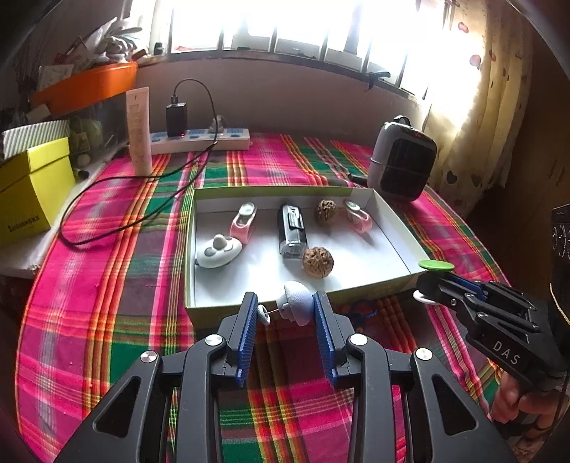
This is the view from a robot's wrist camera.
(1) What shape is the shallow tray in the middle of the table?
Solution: The tray is rectangular.
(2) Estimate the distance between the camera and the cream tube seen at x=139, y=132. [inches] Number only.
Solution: 9.6
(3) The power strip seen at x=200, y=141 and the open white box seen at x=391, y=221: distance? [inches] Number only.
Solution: 14.1
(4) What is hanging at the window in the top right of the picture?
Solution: A cream patterned curtain
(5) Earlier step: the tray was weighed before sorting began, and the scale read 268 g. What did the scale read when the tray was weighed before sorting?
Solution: The scale read 268 g.
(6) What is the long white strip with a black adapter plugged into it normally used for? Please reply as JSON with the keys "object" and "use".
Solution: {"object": "power strip", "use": "supplying electricity to several plugged-in devices"}
